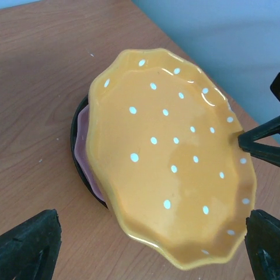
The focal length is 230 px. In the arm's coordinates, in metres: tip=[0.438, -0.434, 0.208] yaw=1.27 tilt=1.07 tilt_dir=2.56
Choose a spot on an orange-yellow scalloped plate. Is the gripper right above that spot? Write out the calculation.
Orange-yellow scalloped plate: at (169, 157)
Where the gripper would land: (72, 260)
Gap right in the picture ≈ 0.052 m
Gap up in the picture ≈ 0.078 m
Picture right, in the arm's axes = (cos(yaw), sin(yaw)) = (cos(1.27), sin(1.27)) = (0.296, 0.955)
Picture up, in the arm's axes = (-sin(yaw), cos(yaw)) = (-0.955, 0.296)
Move = gap right × picture right + gap up × picture up = 0.052 × (0.296, 0.955) + 0.078 × (-0.955, 0.296) = (-0.059, 0.073) m
Goal = tip + move = (0.438, -0.434) + (-0.059, 0.073) = (0.379, -0.361) m
Distance to move = √((-0.059)² + 0.073²) = 0.094 m
Lined up (within 0.02 m)? 0.094 ≥ 0.02, so no
